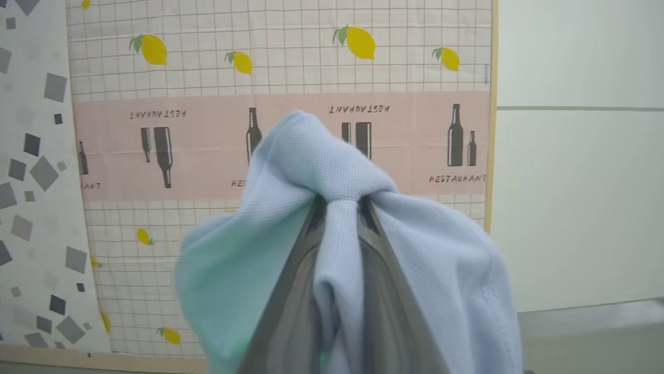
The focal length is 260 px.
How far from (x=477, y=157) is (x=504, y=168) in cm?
27.5

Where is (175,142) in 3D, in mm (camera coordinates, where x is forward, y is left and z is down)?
(728, 454, -128)

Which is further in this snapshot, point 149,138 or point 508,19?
point 508,19

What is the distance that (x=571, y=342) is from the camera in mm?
964

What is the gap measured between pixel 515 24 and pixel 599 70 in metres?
0.38

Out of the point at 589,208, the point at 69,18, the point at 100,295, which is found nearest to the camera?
the point at 69,18

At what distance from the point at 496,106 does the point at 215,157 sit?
84.0cm

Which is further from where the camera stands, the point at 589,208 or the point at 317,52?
the point at 589,208

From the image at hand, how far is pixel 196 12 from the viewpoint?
2.212 ft

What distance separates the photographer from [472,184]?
77.4 centimetres

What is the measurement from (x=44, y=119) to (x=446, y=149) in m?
1.20

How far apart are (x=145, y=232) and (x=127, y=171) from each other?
19.2cm

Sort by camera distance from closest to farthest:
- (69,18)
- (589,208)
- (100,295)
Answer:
1. (69,18)
2. (100,295)
3. (589,208)

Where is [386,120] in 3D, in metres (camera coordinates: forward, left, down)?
(0.741, -0.158, -0.195)

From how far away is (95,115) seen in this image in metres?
0.71

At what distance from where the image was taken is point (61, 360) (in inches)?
33.80

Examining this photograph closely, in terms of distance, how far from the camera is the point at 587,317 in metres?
1.05

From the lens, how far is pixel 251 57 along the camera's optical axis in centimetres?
70.0

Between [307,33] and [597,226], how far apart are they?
1.30m

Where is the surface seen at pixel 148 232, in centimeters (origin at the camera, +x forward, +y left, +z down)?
(77.6, 56.3, 13.9)

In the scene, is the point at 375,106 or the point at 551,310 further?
the point at 551,310

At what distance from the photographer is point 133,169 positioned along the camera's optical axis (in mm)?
738

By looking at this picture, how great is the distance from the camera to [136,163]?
0.74 metres
